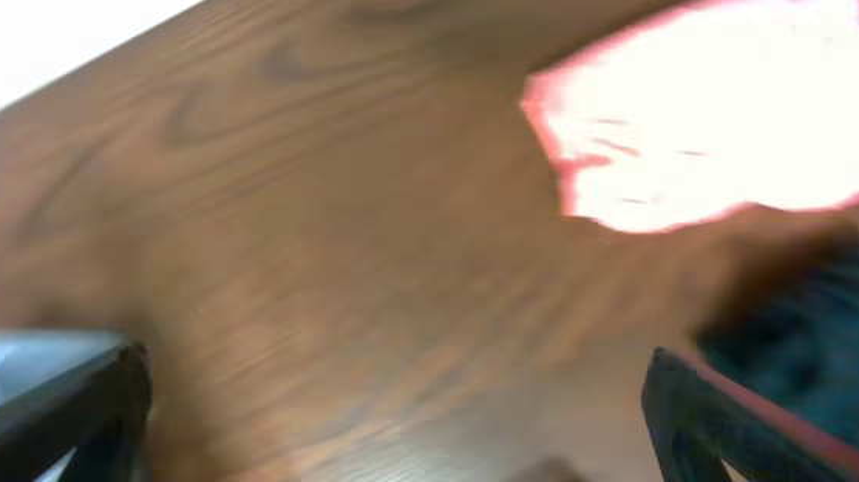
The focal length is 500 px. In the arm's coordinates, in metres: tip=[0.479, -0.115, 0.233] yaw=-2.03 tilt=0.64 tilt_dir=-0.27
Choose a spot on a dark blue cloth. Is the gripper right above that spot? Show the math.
Dark blue cloth: at (818, 329)
Spot straight below the gripper: (450, 326)
Gap right in the image ≈ 0.205 m
Gap up in the image ≈ 0.001 m
Image right, in the arm's axes = (cos(yaw), sin(yaw)) = (cos(-2.03), sin(-2.03)) = (-0.443, -0.896)
Image up, in the arm's axes = (-sin(yaw), cos(yaw)) = (0.896, -0.443)
Move = gap right × image right + gap up × image up = 0.205 × (-0.443, -0.896) + 0.001 × (0.896, -0.443) = (-0.090, -0.184) m
Goal = tip + move = (0.479, -0.115) + (-0.090, -0.184) = (0.389, -0.299) m
Distance to move = √((-0.090)² + (-0.184)²) = 0.205 m
Lined up (within 0.02 m)? 0.205 ≥ 0.02, so no
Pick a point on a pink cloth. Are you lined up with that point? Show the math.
Pink cloth: at (709, 118)
Spot straight below the gripper: (450, 326)
Gap right in the image ≈ 0.158 m
Gap up in the image ≈ 0.124 m
Image right, in the arm's axes = (cos(yaw), sin(yaw)) = (cos(-2.03), sin(-2.03)) = (-0.443, -0.896)
Image up, in the arm's axes = (-sin(yaw), cos(yaw)) = (0.896, -0.443)
Move = gap right × image right + gap up × image up = 0.158 × (-0.443, -0.896) + 0.124 × (0.896, -0.443) = (0.041, -0.197) m
Goal = tip + move = (0.479, -0.115) + (0.041, -0.197) = (0.520, -0.312) m
Distance to move = √(0.041² + (-0.197)²) = 0.201 m
Lined up (within 0.02 m)? 0.201 ≥ 0.02, so no
